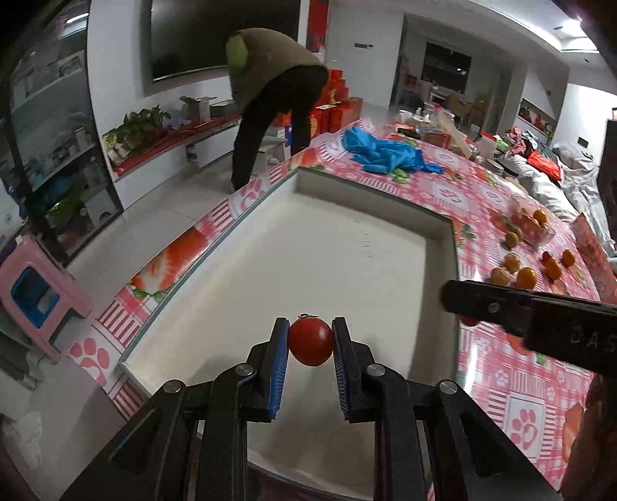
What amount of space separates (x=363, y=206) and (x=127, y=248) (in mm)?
1185

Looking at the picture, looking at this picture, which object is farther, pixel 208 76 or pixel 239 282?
pixel 208 76

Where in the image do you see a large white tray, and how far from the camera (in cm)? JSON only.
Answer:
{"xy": [309, 247], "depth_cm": 24.6}

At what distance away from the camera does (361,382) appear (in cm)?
7.6

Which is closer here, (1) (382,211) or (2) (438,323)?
(2) (438,323)

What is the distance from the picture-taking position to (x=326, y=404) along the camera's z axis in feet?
0.475

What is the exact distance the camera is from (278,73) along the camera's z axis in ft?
2.431

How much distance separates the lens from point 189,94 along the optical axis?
1.306 metres

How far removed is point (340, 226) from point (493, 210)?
35.7 centimetres

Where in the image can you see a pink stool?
[39,285]

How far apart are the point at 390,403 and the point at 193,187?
1.550 meters

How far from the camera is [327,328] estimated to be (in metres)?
0.116

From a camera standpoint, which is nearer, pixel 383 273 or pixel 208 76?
pixel 383 273

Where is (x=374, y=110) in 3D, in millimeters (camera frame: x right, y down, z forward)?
(1095, -2606, 3341)

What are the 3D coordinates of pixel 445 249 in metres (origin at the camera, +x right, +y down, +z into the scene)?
(0.161, -0.017, 0.249)

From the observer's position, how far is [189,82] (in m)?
1.235

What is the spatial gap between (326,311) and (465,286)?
0.116 meters

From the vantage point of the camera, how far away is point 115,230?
1.009 meters

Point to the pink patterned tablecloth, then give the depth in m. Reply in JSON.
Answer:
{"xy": [501, 370], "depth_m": 0.160}

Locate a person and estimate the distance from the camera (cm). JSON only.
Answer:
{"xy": [278, 89], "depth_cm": 80.7}

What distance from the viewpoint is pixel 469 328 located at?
19.4cm

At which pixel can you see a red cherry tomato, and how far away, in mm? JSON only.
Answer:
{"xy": [311, 342], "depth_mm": 111}
